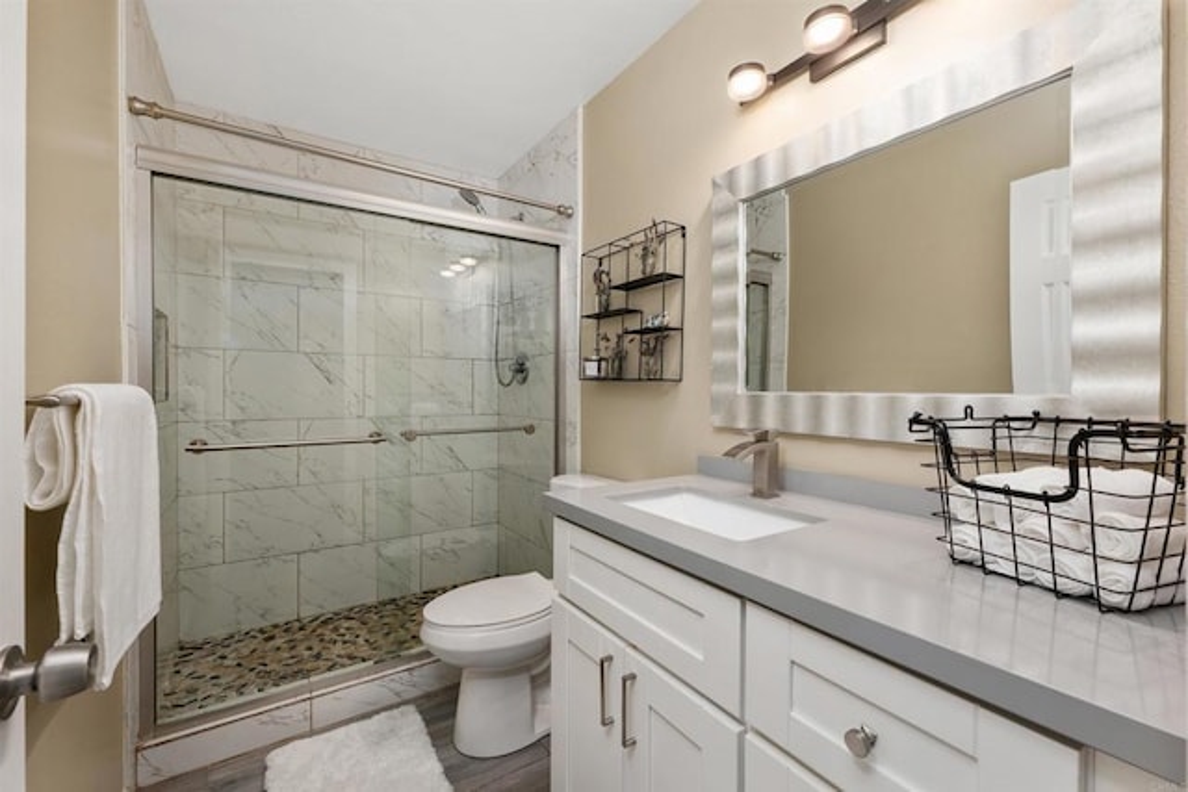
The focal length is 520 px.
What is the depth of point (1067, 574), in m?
0.652
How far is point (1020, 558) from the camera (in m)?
0.707
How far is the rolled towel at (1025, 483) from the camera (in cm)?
73.8
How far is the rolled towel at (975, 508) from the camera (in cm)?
77.7
